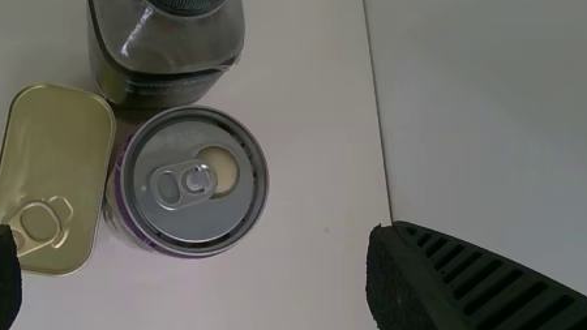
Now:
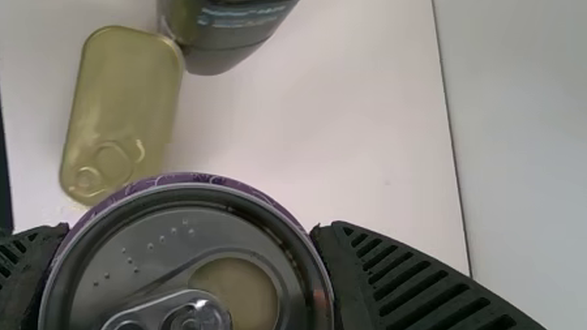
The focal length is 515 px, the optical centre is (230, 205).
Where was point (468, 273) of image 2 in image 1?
hidden
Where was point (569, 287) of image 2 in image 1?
out of view
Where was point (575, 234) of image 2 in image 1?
hidden
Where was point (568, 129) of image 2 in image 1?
[488, 191]
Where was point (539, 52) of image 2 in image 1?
[463, 115]
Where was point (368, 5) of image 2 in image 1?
[306, 56]
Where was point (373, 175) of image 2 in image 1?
[309, 224]
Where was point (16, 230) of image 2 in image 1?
out of view
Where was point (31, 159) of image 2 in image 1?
out of view
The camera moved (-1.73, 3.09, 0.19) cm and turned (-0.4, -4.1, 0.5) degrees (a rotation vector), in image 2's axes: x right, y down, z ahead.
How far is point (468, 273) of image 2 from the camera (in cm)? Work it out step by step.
Match in image 1: hidden, so can't triangulate
Depth: about 36.7 cm
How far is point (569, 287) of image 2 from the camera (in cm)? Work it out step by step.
Match in image 1: out of view, so can't triangulate
Depth: about 29.4 cm
